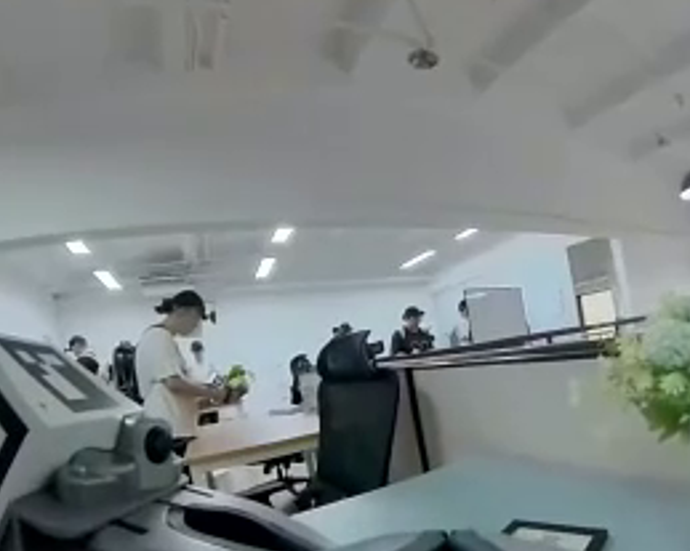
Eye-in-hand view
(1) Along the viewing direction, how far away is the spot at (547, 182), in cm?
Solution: The depth is 395.9 centimetres.
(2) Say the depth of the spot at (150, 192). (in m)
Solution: Approximately 2.848 metres.
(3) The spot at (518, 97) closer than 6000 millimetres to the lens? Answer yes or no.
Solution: Yes
